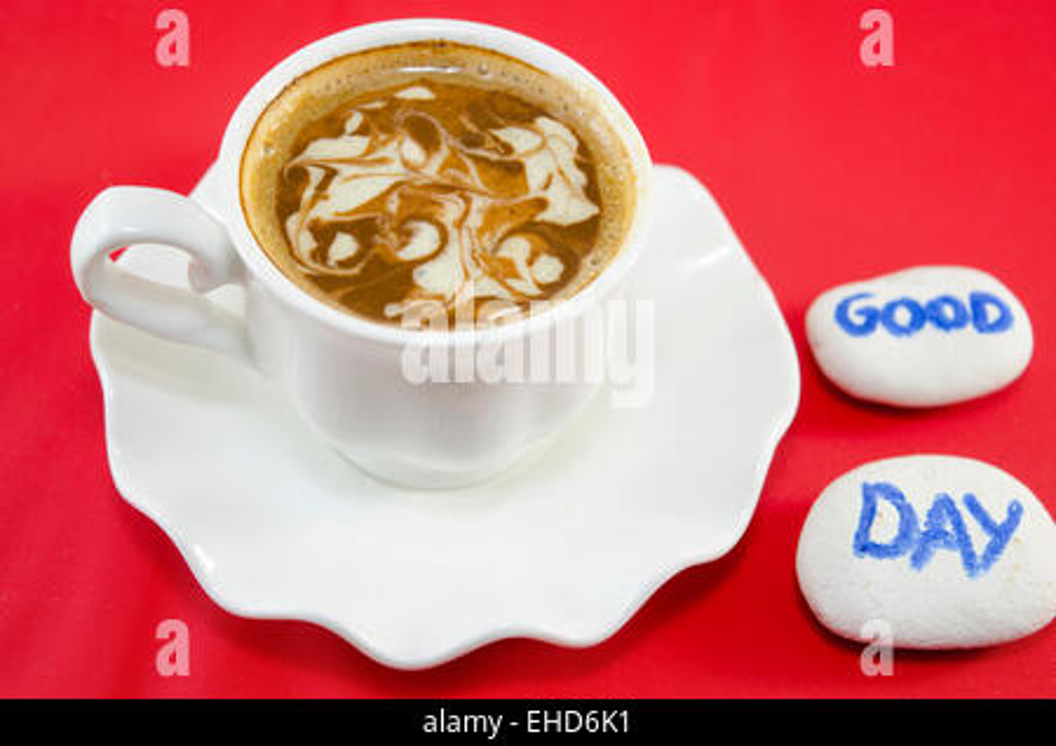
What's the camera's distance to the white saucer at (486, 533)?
14.7 inches
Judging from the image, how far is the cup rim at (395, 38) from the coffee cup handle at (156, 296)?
3.0 inches
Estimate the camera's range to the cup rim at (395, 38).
15.4 inches
